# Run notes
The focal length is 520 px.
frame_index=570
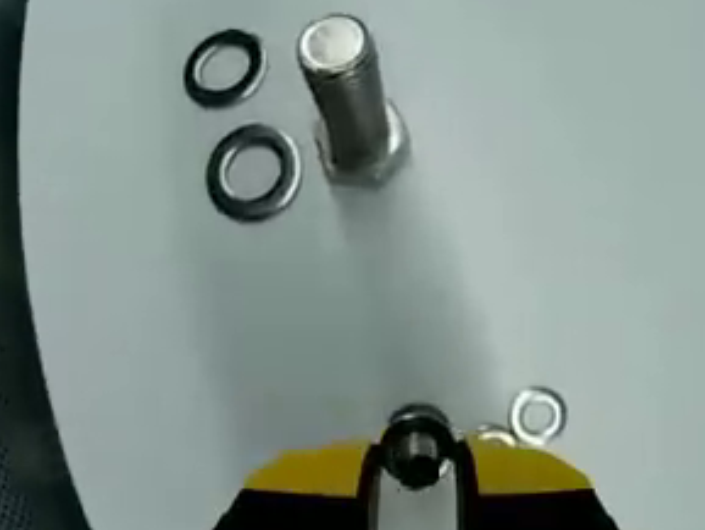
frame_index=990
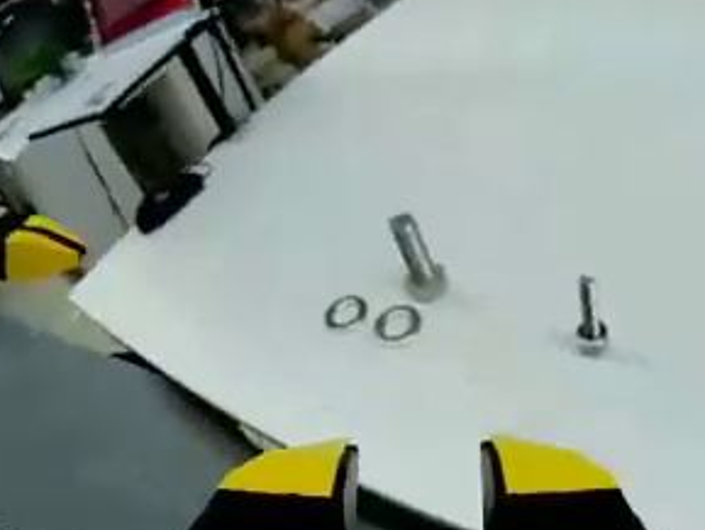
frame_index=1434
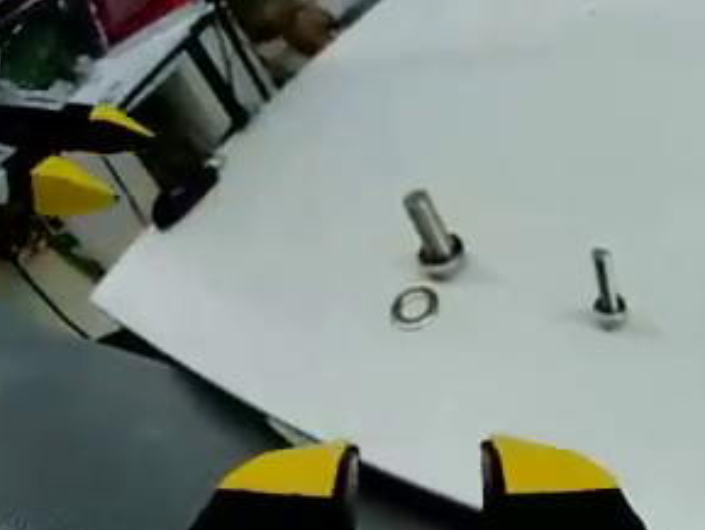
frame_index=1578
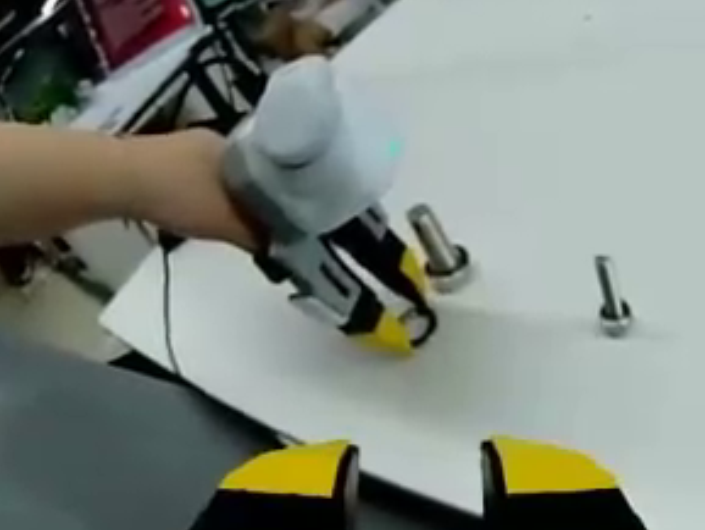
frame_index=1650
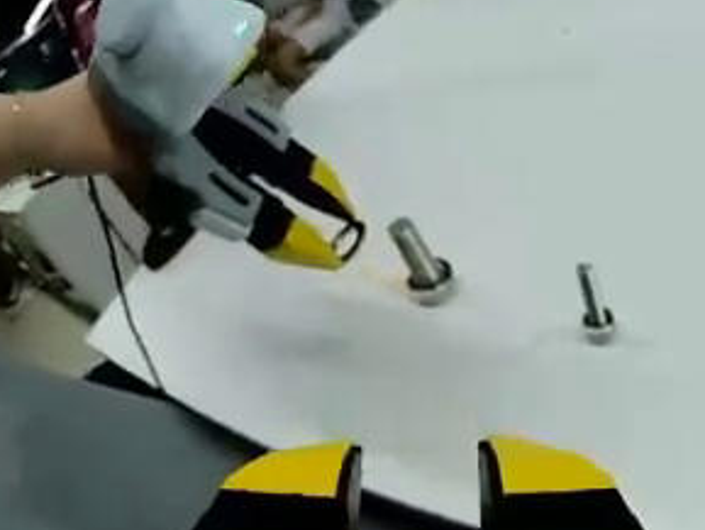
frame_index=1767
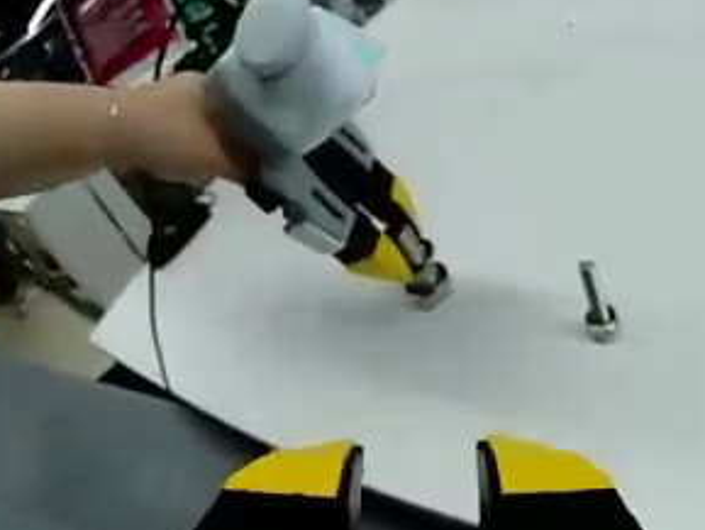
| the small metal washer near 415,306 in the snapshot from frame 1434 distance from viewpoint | 0.368 metres |
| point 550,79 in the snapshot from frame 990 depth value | 0.540 metres |
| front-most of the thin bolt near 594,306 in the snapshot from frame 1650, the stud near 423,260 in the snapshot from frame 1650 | The thin bolt |
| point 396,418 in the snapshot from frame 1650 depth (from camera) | 0.323 metres |
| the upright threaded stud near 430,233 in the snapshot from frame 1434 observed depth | 0.350 metres |
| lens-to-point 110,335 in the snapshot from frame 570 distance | 0.180 metres |
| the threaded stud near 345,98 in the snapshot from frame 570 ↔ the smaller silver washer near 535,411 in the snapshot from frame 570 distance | 0.113 metres |
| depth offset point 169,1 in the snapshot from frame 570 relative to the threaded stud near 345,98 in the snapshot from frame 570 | 0.080 metres |
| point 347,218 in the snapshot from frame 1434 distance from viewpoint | 0.482 metres |
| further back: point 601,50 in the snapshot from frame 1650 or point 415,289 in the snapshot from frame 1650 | Point 601,50 in the snapshot from frame 1650 |
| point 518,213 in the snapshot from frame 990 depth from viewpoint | 0.404 metres |
